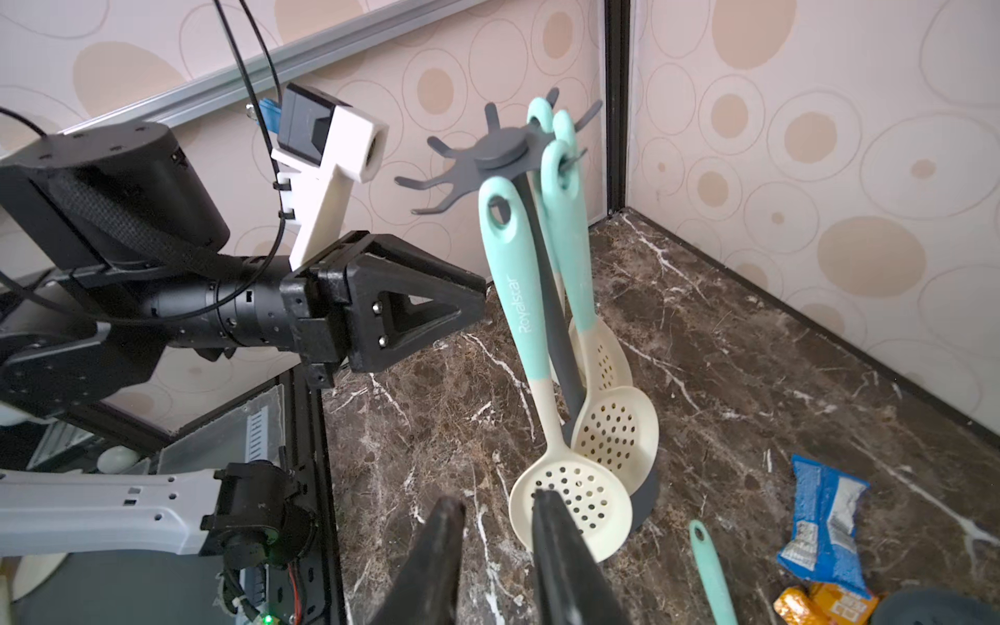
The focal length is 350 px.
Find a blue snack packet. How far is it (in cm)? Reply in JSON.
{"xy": [817, 556], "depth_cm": 32.6}
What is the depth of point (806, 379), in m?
0.46
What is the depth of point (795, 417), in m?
0.43
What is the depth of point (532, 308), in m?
0.16
